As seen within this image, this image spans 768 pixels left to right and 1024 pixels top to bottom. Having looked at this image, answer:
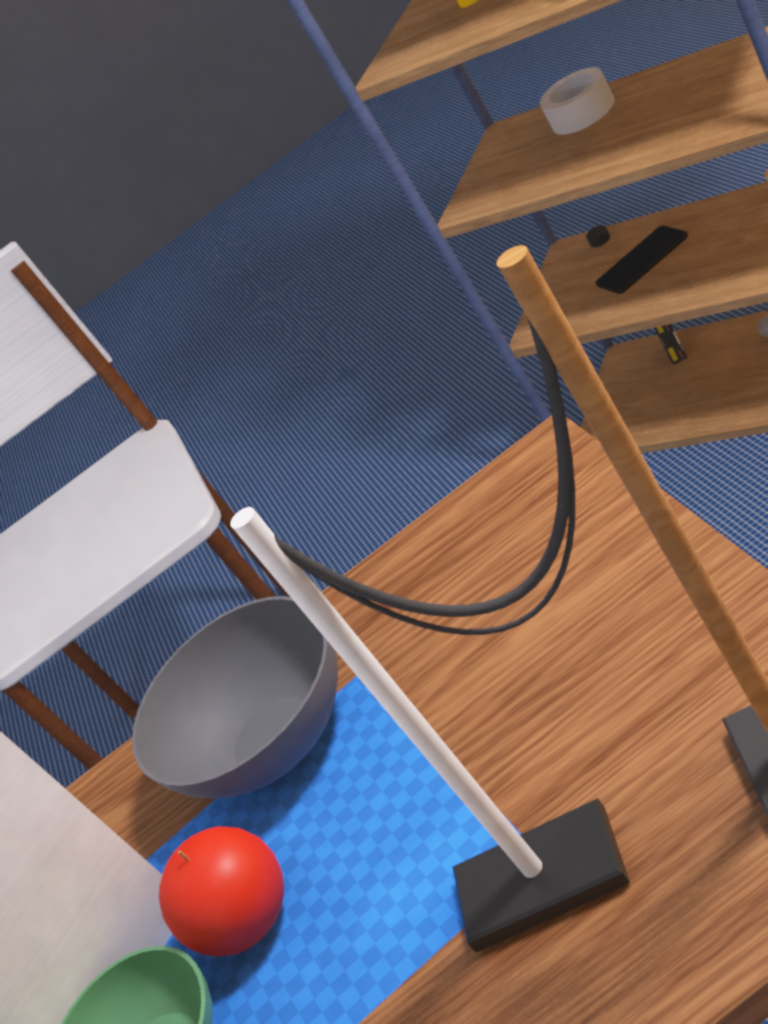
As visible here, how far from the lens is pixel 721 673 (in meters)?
0.83

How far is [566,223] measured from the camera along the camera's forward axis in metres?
2.99

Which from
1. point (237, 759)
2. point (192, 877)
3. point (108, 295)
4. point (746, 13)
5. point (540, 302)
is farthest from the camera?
point (108, 295)

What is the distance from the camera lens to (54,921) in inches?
33.65

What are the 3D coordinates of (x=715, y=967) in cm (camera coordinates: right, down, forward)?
(17.8, 24.5, 69.4)

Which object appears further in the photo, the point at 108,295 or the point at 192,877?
the point at 108,295

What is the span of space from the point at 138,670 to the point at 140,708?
1.62m

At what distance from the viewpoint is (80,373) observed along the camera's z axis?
217.6cm

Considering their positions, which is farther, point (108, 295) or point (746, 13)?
point (108, 295)

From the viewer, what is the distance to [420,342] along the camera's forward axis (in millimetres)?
2951

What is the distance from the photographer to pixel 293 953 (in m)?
0.85

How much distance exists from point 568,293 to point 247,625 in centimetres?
132.3

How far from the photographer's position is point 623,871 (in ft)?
2.47

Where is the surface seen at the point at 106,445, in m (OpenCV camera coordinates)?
(-0.740, -0.177, 3.444)

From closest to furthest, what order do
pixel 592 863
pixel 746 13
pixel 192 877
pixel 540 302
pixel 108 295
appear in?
pixel 540 302 → pixel 592 863 → pixel 192 877 → pixel 746 13 → pixel 108 295

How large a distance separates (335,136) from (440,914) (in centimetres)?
371.4

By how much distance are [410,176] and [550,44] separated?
617mm

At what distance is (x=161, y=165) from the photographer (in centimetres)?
421.4

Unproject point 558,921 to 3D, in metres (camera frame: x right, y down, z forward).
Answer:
(0.103, 0.242, 0.765)

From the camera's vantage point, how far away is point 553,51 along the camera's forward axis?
3761 millimetres

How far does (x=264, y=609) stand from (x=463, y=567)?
6.48 inches

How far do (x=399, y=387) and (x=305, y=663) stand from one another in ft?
6.12
